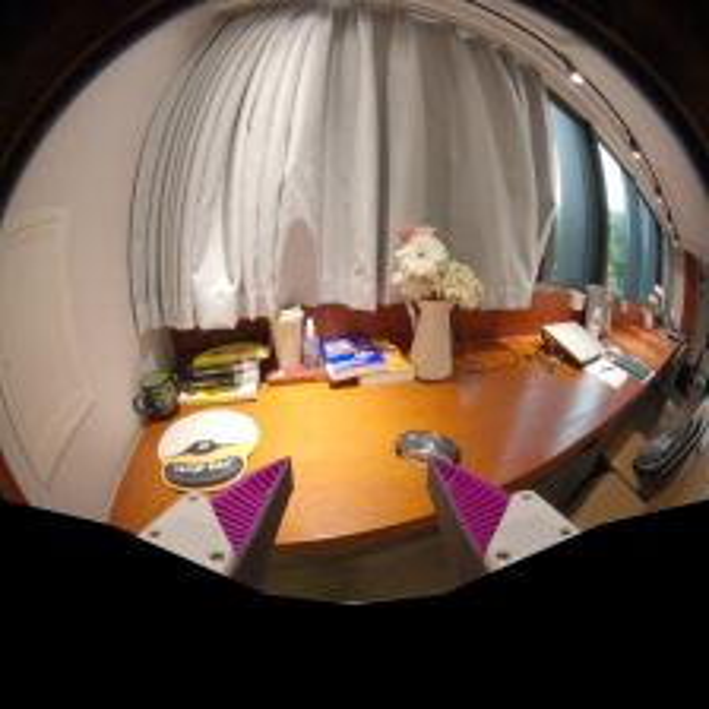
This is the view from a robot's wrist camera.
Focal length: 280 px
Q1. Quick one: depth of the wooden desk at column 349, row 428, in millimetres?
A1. About 549 millimetres.

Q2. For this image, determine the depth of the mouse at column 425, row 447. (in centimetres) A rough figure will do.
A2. About 45 centimetres.

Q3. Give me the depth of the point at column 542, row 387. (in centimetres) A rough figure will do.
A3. About 67 centimetres.

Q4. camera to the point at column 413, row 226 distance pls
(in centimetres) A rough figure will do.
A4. About 69 centimetres.

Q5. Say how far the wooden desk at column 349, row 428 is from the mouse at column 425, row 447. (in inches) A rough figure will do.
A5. About 7 inches.

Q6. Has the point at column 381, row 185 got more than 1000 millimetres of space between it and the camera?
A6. No.

